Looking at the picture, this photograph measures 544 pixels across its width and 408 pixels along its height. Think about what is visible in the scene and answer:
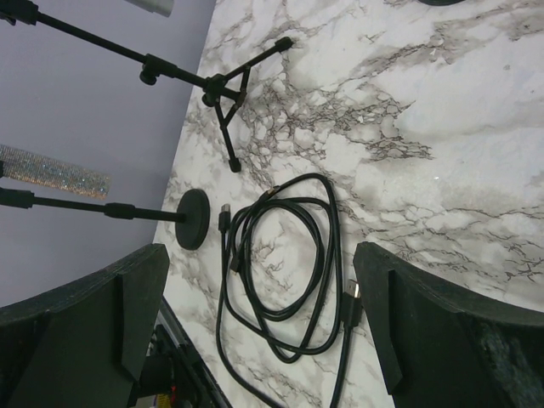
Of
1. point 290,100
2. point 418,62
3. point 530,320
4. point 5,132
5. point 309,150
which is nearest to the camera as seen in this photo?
point 530,320

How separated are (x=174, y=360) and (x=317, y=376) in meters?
0.33

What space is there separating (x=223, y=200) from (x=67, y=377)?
0.46 meters

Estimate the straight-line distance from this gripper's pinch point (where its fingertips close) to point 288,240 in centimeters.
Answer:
25.6

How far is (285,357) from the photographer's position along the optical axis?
0.38m

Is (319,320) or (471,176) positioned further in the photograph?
(319,320)

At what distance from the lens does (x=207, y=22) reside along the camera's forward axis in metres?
0.71

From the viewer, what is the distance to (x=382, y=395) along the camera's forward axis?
28.5 centimetres

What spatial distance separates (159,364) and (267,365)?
25.0cm

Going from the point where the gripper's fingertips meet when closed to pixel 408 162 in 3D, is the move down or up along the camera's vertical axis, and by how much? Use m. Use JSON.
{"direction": "up", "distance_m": 0.058}

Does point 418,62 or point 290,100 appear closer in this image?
point 418,62

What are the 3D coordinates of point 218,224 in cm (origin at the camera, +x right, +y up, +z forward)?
(-8.4, -2.9, 50.9)

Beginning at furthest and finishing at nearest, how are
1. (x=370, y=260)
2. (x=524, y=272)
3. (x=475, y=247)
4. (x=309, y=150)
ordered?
(x=309, y=150)
(x=475, y=247)
(x=524, y=272)
(x=370, y=260)

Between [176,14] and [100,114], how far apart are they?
254mm

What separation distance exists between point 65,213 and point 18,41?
31.4cm

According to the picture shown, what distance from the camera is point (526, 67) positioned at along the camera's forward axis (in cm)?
23.6

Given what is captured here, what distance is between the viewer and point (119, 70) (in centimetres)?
64.8

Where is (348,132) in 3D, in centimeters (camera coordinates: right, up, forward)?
(7.9, 7.8, 35.4)

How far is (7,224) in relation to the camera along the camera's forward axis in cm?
62.1

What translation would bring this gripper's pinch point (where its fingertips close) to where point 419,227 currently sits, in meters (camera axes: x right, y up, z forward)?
(0.128, 0.001, 0.131)

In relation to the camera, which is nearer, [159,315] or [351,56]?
[351,56]

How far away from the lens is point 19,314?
7.2cm

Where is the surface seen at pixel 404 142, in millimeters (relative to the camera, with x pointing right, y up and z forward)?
(118, 58, 302)

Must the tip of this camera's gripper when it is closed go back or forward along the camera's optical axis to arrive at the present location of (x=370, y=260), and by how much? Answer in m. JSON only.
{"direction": "back", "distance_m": 0.020}

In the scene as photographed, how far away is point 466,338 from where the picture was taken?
6.5 centimetres

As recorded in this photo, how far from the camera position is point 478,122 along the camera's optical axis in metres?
0.26

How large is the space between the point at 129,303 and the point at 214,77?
1.376 feet
